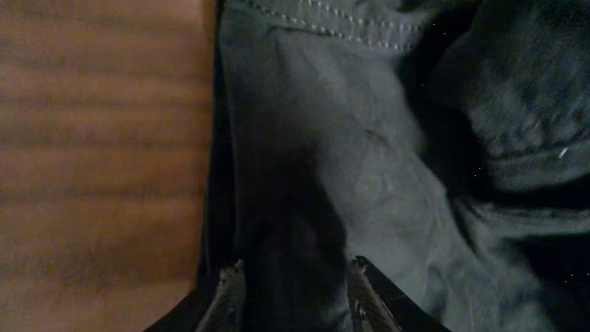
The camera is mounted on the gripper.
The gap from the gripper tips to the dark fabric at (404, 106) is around 76mm.
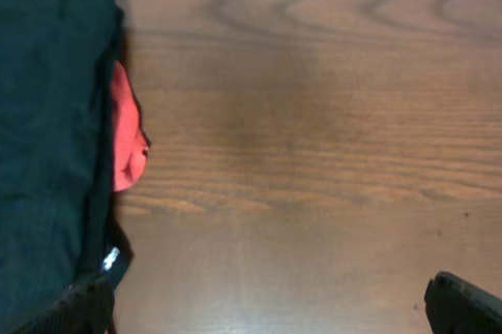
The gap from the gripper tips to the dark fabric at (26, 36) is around 367mm.
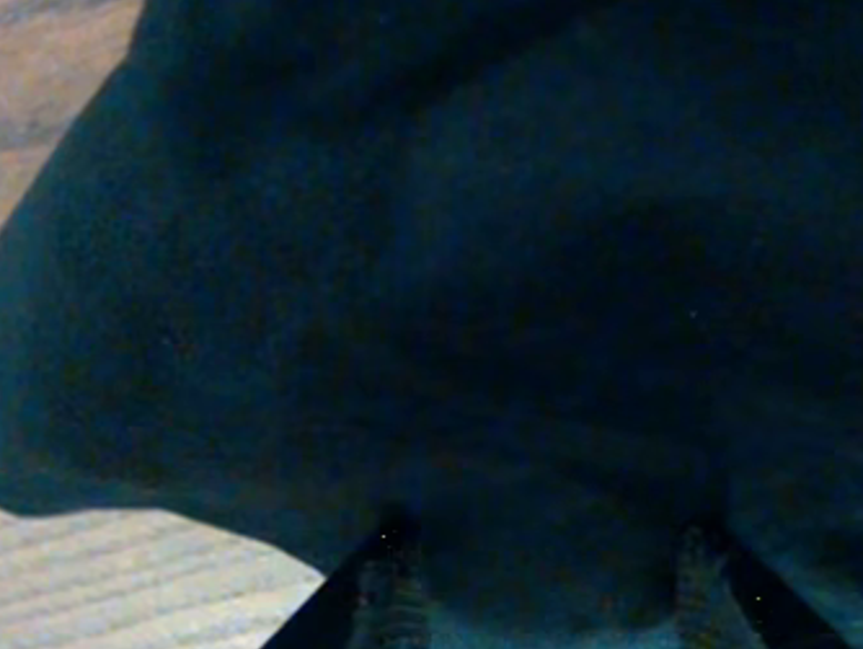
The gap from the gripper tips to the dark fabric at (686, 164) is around 49mm.
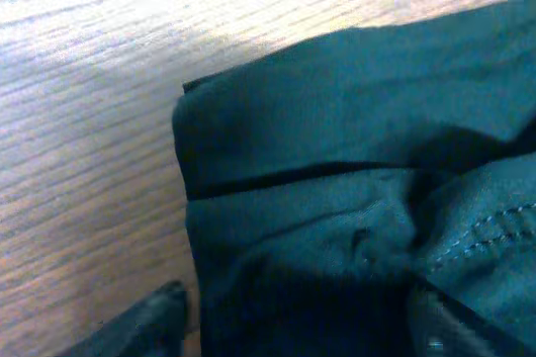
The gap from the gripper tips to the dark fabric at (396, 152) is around 61mm.
